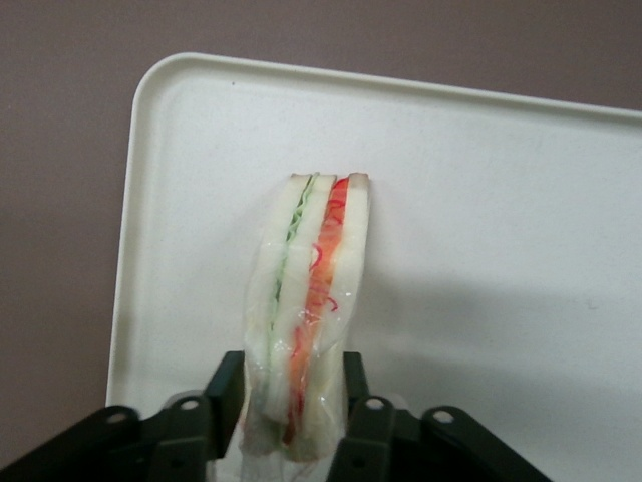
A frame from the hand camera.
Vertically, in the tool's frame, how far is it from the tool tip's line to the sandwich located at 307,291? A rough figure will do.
4 centimetres up

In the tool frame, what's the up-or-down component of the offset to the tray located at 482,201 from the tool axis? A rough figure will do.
7 centimetres up

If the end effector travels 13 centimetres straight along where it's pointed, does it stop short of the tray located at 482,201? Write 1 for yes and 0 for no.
0

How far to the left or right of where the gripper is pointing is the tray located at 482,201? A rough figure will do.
10 centimetres right

